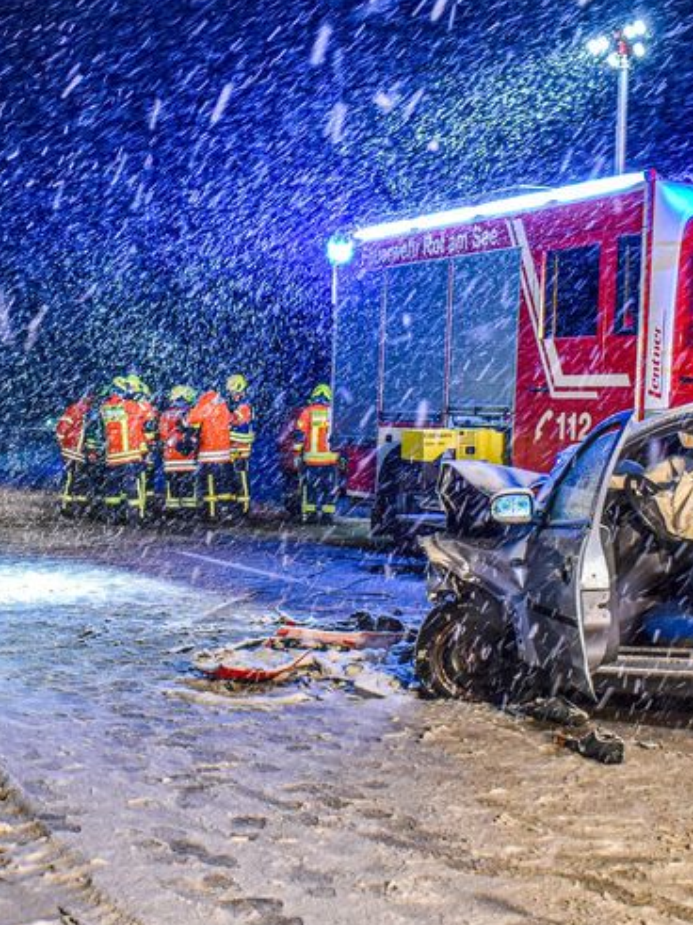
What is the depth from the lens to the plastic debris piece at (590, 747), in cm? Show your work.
Edge pixels: (563, 736), (625, 755)
True span parallel to the image plane ≈ 28.5 cm
Apparent span = √((625 - 563)² + (755 - 736)²) = 65 px
Focal length ≈ 1300 px
Distance from the camera = focal length × true span / apparent span = 1300 × 28.5 / 65 = 570.0 cm
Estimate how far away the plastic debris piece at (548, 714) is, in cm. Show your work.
Edge pixels: (517, 705), (590, 719)
True span parallel to the image plane ≈ 37.0 cm
Apparent span = √((590 - 517)² + (719 - 705)²) = 74 px
Distance from the camera = focal length × true span / apparent span = 1300 × 37.0 / 74 = 650.0 cm
